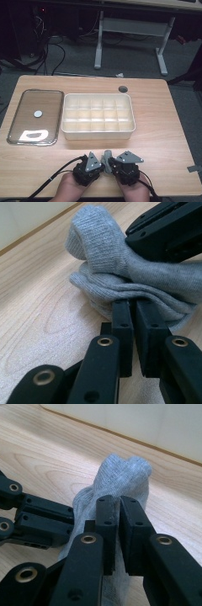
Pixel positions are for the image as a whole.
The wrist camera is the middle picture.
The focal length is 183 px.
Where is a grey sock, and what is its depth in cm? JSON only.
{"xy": [154, 282], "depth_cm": 8.5}
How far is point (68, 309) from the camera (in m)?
0.122
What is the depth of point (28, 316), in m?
0.119
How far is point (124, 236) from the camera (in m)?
0.085
